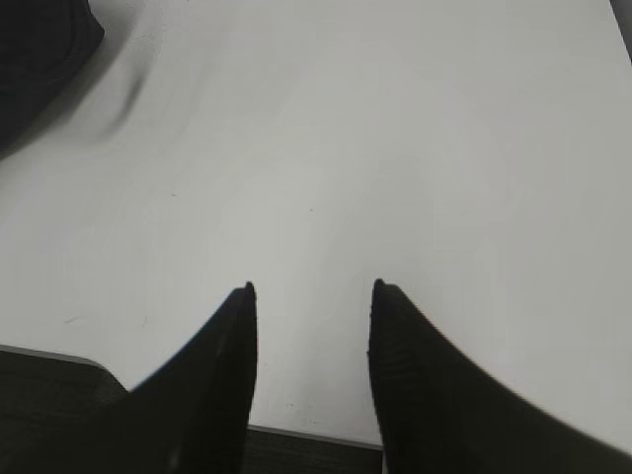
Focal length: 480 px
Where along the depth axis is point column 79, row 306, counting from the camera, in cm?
34.1
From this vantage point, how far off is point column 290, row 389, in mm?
317
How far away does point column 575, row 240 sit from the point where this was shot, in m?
0.392
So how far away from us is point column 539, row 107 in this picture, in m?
0.477
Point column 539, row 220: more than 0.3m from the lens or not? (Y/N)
Y
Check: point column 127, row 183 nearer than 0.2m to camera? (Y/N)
N
